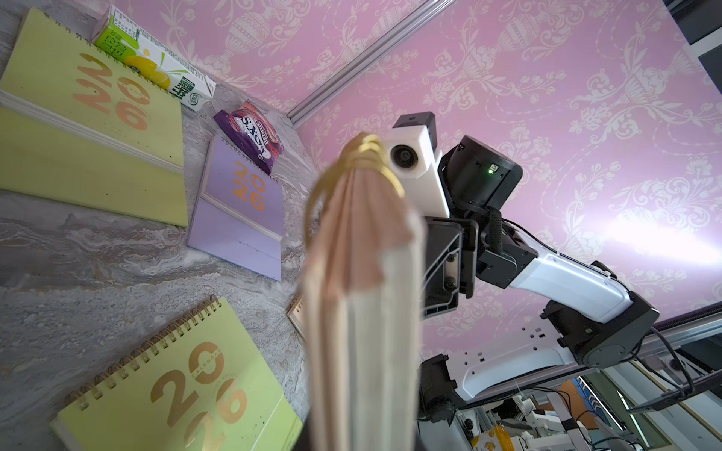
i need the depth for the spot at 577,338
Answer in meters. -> roughly 0.382 meters
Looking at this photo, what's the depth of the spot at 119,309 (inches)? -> roughly 8.8 inches
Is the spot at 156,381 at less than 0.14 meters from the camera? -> no
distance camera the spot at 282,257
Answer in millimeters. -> roughly 454 millimeters
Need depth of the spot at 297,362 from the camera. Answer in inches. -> roughly 14.6 inches
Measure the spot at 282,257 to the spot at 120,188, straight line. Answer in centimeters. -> roughly 24.0 centimeters
